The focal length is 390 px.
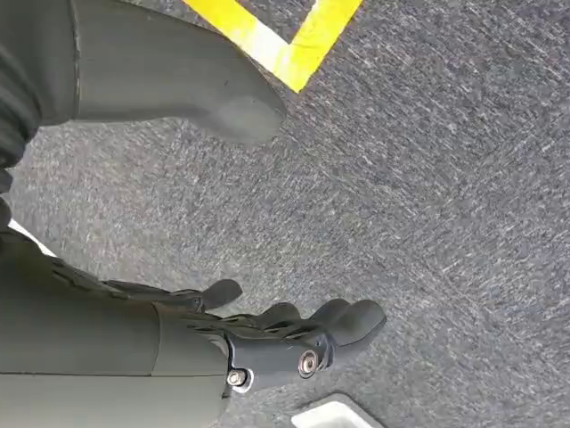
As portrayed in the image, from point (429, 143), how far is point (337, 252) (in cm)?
29.4

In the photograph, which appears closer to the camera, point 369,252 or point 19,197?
point 369,252

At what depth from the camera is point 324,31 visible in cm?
59.3

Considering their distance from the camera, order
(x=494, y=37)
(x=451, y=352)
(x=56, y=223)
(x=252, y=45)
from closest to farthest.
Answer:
(x=494, y=37), (x=252, y=45), (x=451, y=352), (x=56, y=223)

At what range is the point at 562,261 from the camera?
625 mm

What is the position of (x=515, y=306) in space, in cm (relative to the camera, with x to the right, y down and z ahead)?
(41.8, 16.7, 69.8)

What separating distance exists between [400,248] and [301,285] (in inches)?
10.18

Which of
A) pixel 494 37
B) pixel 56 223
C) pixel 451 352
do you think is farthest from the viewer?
pixel 56 223

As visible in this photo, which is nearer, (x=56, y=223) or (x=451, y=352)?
(x=451, y=352)

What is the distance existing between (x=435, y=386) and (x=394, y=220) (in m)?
0.442

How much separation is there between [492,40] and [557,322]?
1.643ft

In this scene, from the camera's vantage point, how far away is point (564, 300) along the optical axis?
657 millimetres

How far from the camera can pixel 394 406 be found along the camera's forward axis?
0.967 m

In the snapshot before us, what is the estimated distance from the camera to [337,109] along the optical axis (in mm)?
647

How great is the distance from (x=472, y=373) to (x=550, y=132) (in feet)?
1.732

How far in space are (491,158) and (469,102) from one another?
0.094 m

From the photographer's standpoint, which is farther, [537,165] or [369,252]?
[369,252]

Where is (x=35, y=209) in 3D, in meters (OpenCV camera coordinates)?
(-0.796, -0.016, 1.210)

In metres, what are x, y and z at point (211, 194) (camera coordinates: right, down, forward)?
(-0.164, -0.043, 0.860)

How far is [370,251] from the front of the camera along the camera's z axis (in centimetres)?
76.4

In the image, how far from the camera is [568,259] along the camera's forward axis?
621mm

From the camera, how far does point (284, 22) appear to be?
61.0 cm

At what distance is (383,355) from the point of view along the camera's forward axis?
2.935 ft
